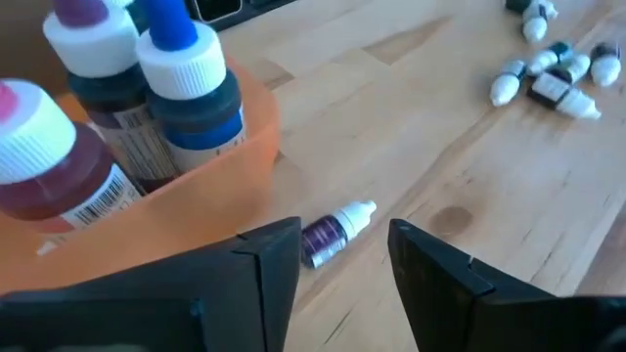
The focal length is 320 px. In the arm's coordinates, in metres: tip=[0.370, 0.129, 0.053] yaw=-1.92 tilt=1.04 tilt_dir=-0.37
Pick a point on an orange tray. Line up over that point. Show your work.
Orange tray: at (209, 204)
Spot straight below the gripper: (335, 289)
Error right in the picture ≈ -0.056 m
Error up in the picture ≈ 0.019 m
Picture right, in the arm's axes = (cos(yaw), sin(yaw)) = (cos(-1.92), sin(-1.92)) = (-0.342, -0.940)
Picture up, in the arm's axes = (-sin(yaw), cos(yaw)) = (0.940, -0.342)
Move = error right · picture right + error up · picture up = -0.056 · (-0.342, -0.940) + 0.019 · (0.940, -0.342) = (0.037, 0.046) m
Goal = tip + move = (0.370, 0.129) + (0.037, 0.046) = (0.407, 0.175) m
Distance to move = √(0.037² + 0.046²) = 0.059 m
Lined up already (within 0.02 m)? 0.059 ≥ 0.02, so no
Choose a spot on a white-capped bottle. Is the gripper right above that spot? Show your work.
White-capped bottle: at (505, 87)
Spot straight below the gripper: (335, 289)
Error right in the picture ≈ 0.126 m
Error up in the picture ≈ 0.143 m
Picture right, in the arm's axes = (cos(yaw), sin(yaw)) = (cos(-1.92), sin(-1.92)) = (-0.342, -0.940)
Picture up, in the arm's axes = (-sin(yaw), cos(yaw)) = (0.940, -0.342)
Move = error right · picture right + error up · picture up = 0.126 · (-0.342, -0.940) + 0.143 · (0.940, -0.342) = (0.091, -0.167) m
Goal = tip + move = (0.370, 0.129) + (0.091, -0.167) = (0.461, -0.038) m
Distance to move = √(0.091² + (-0.167)²) = 0.190 m
Lined up (within 0.02 m)? 0.190 ≥ 0.02, so no
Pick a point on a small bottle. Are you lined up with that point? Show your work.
Small bottle: at (553, 92)
Spot straight below the gripper: (335, 289)
Error right in the picture ≈ 0.161 m
Error up in the picture ≈ 0.140 m
Picture right, in the arm's axes = (cos(yaw), sin(yaw)) = (cos(-1.92), sin(-1.92)) = (-0.342, -0.940)
Picture up, in the arm's axes = (-sin(yaw), cos(yaw)) = (0.940, -0.342)
Move = error right · picture right + error up · picture up = 0.161 · (-0.342, -0.940) + 0.140 · (0.940, -0.342) = (0.077, -0.199) m
Goal = tip + move = (0.370, 0.129) + (0.077, -0.199) = (0.447, -0.070) m
Distance to move = √(0.077² + (-0.199)²) = 0.213 m
Lined up (within 0.02 m)? 0.213 ≥ 0.02, so no
